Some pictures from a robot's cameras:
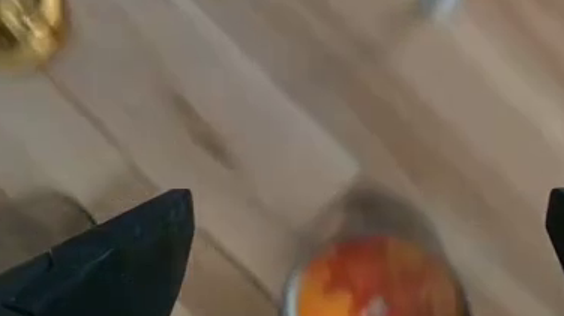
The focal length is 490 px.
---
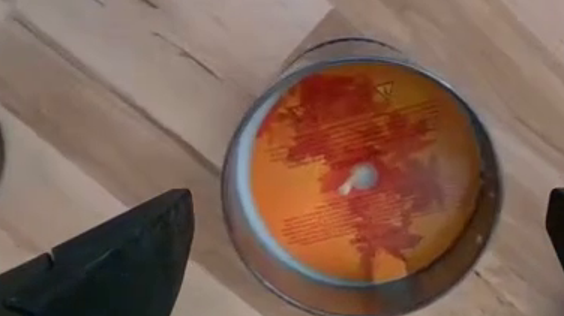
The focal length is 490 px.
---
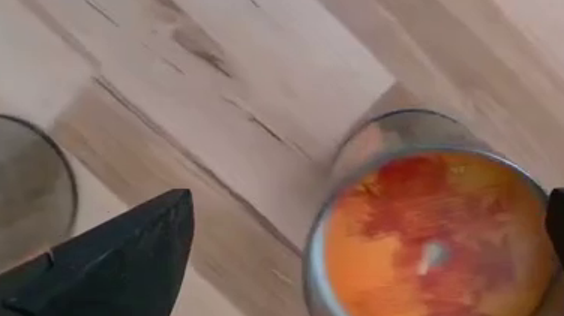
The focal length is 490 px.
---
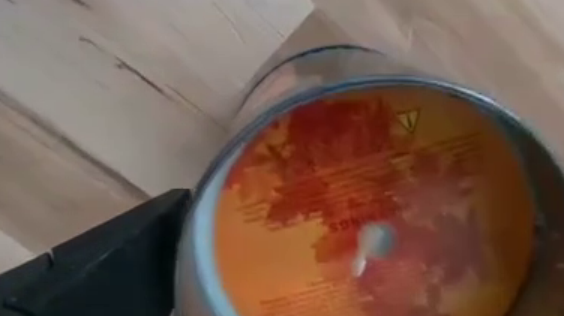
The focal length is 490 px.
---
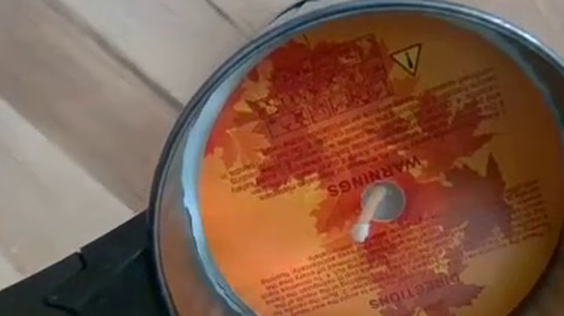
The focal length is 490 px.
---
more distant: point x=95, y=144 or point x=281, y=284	point x=95, y=144
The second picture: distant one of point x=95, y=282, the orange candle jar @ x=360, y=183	the orange candle jar @ x=360, y=183
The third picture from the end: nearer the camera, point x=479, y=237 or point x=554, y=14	point x=479, y=237
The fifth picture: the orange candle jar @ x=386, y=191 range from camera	88 millimetres
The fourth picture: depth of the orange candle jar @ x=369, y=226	102 millimetres
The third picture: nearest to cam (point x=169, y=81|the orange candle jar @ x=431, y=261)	the orange candle jar @ x=431, y=261
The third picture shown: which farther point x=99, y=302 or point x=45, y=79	point x=45, y=79
